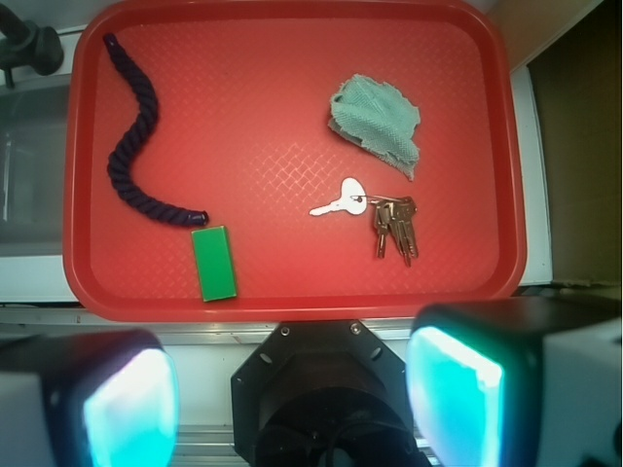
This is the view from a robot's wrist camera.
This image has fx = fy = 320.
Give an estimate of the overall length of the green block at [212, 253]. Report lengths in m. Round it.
approximately 0.06 metres

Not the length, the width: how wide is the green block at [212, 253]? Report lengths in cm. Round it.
approximately 3 centimetres

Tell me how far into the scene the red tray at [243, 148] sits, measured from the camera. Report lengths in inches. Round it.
approximately 12 inches

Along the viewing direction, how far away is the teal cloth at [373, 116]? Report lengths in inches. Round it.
approximately 11 inches

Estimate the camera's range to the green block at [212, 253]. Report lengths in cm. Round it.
approximately 28 centimetres

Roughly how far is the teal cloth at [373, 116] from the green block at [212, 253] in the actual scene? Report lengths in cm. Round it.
approximately 19 centimetres

